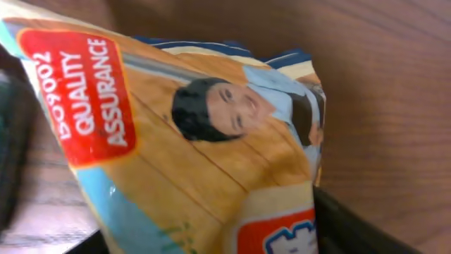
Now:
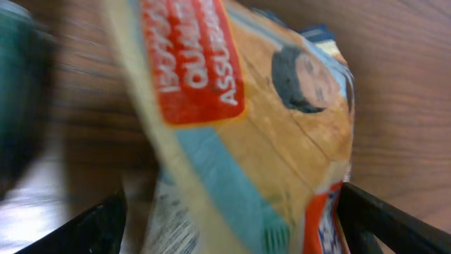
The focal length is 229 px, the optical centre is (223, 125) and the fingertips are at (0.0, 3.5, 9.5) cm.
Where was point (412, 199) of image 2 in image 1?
[410, 221]
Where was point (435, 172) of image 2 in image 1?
[436, 191]
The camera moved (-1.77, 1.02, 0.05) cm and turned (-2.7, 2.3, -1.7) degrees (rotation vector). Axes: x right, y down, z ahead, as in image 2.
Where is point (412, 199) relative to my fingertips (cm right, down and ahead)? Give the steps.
Match in image 1: (410, 221)
Lens distortion: small
Corrected for the turn = (410, 221) rotated by (2.7, -2.3, 1.7) degrees = (389, 211)
Disparity in x = 389 - 412 = -23 px
Pixels from centre = 389 - 223 = 166 px
Depth = (focal length * move right - pixels from centre * move ahead) / disparity = (229 * (-1.77) - 166 * 0.05) / (-23) = (-405.33 - 8.3) / (-23) = -413.63 / (-23) = 18.0 cm
Right of the camera = (x - centre x) * depth / focal length = (412 - 223) * 18.0 / 229 = 14.9 cm
Down from the camera = (y - centre y) * depth / focal length = (199 - 125) * 18.0 / 229 = 5.8 cm
Offset = (right, down, depth) - fingertips = (14.9, 5.8, 18.0) - (0.0, 3.5, 9.5) = (14.9, 2.3, 8.5) cm
Would the fingertips close on that exact spot? no
